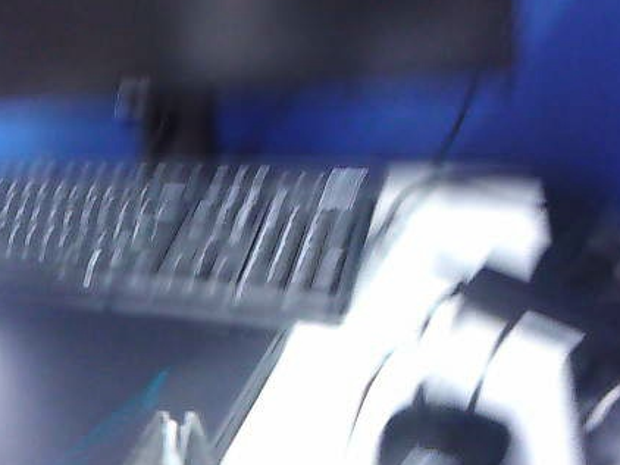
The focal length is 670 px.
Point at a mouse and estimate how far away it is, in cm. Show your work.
Pixel: (442, 452)
Endpoints: (378, 456), (506, 456)
Apparent size = 506 − 378 = 128 px
Physical size ≈ 5.6 cm
Distance from the camera = focal length × physical size / apparent size = 670 × 5.6 / 128 = 29.3 cm
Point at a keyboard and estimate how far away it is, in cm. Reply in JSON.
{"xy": [244, 245], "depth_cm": 51.7}
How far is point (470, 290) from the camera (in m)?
0.424
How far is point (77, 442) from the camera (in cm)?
36.1
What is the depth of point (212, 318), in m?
0.441
